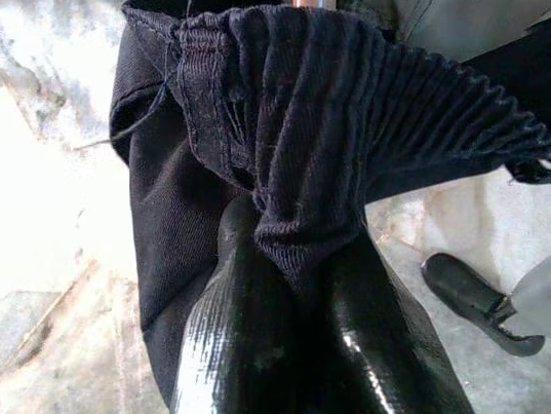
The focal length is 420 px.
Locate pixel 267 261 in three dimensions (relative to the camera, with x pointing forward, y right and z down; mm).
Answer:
(61, -1, 8)

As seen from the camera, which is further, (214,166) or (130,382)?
(130,382)

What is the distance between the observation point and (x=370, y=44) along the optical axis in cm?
6.3

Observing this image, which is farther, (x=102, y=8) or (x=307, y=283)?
(x=102, y=8)

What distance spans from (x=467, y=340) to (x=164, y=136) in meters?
0.649

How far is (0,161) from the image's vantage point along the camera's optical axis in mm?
758

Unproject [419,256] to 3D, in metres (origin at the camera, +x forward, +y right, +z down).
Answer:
(0.674, 0.230, 0.079)

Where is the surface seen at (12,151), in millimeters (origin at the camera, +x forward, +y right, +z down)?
(761, -503, -106)

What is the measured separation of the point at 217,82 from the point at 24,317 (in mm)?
774

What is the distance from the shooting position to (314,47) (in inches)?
2.37

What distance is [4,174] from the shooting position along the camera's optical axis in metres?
0.752

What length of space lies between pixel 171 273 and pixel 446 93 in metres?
0.078

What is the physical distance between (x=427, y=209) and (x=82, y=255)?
592 millimetres

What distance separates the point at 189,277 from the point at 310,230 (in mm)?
55

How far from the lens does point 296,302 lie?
61 mm

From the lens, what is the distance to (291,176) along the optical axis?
61 millimetres

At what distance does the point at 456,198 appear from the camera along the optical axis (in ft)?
2.267

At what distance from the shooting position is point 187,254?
0.107m

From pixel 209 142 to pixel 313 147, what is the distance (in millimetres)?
25

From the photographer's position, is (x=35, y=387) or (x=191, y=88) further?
(x=35, y=387)

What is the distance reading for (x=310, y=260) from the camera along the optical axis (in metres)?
0.061
